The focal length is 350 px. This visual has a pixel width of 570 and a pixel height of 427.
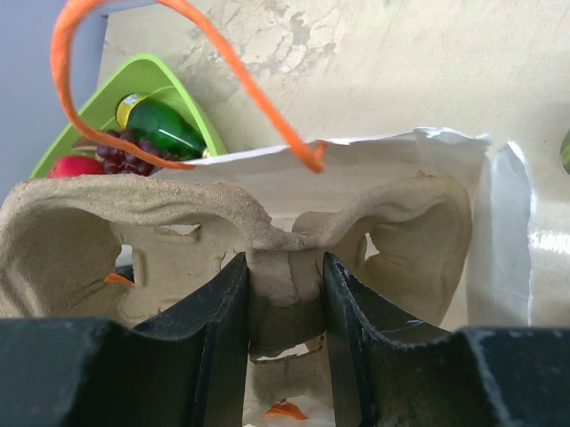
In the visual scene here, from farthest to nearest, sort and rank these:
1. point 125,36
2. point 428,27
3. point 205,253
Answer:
1. point 125,36
2. point 428,27
3. point 205,253

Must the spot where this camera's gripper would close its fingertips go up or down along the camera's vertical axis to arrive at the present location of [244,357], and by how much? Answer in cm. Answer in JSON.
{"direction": "down", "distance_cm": 2.9}

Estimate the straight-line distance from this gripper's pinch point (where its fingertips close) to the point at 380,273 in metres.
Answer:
0.054

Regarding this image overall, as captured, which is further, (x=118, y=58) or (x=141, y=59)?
(x=118, y=58)

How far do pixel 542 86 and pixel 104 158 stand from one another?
1.682 ft

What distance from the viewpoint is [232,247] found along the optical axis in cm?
14.5

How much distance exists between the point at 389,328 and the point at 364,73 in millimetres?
403

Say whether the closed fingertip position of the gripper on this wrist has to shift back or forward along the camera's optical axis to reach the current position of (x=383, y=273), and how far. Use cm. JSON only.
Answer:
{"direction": "forward", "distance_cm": 2.7}

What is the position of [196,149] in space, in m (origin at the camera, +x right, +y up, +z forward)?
(-0.126, 0.091, 0.460)

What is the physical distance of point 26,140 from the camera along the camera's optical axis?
574 millimetres

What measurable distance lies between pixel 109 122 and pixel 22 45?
0.639ft

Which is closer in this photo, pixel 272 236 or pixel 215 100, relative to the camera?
pixel 272 236

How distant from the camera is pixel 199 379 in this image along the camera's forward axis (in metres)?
0.064

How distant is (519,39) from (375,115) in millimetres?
157

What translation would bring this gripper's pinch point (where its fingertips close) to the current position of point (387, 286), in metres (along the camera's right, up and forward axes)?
(0.050, -0.016, 0.027)

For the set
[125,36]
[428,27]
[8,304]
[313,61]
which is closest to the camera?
[8,304]

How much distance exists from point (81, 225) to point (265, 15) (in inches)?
17.98

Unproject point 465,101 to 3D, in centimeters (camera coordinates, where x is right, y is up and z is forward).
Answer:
(18.4, 12.4, 36.8)

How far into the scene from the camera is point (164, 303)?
0.569 feet

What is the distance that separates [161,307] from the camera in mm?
173

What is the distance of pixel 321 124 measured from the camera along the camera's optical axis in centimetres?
43.7

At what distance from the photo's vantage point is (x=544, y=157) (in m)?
0.334

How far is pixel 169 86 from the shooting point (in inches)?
20.31

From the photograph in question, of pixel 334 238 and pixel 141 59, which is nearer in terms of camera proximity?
pixel 334 238

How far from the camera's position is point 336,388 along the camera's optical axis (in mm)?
113

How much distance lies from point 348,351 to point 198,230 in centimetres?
9.3

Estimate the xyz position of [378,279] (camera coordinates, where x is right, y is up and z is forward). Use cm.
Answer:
(4.3, -3.1, 17.6)
